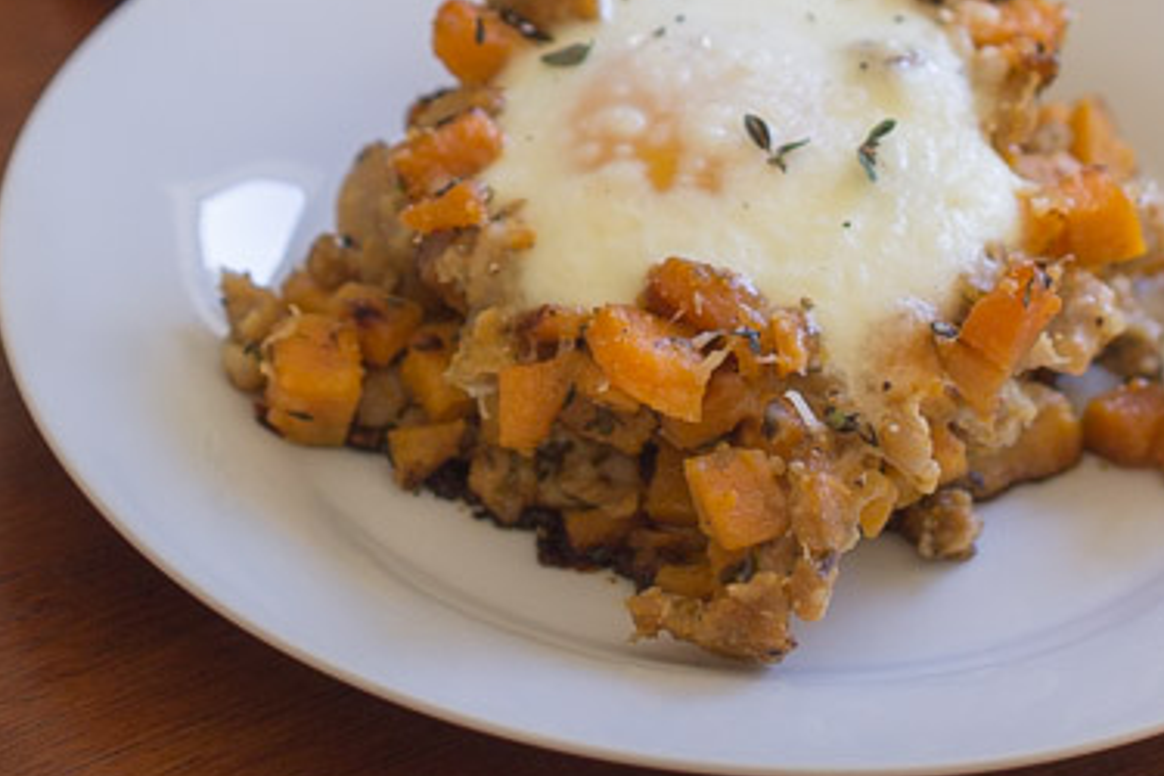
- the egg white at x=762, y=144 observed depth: 22.8 in
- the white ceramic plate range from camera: 22.7 in
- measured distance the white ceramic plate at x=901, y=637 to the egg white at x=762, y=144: 2.4 in
